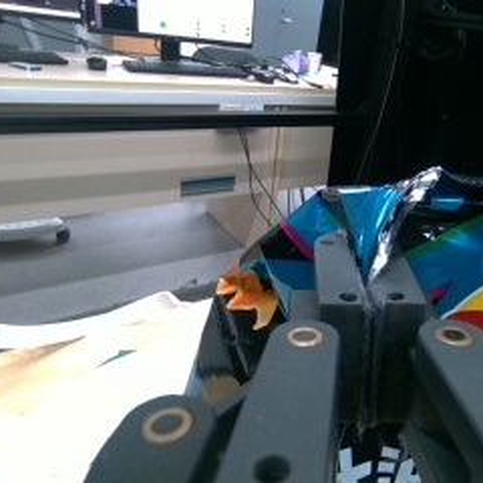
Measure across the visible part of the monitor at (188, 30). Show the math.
Real size ≈ 59.6 cm
Opposite edges: (87, 30), (252, 30)
Apparent size = 252 - 87 = 165 px
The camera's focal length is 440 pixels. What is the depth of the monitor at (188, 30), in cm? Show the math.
Depth = focal length × real size / apparent size = 440 × 59.6 / 165 = 158.9 cm
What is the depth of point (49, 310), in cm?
143.2
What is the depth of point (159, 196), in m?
1.51
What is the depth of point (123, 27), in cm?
148.1
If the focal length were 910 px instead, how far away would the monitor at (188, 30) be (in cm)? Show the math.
Depth = focal length × real size / apparent size = 910 × 59.6 / 165 = 328.7 cm
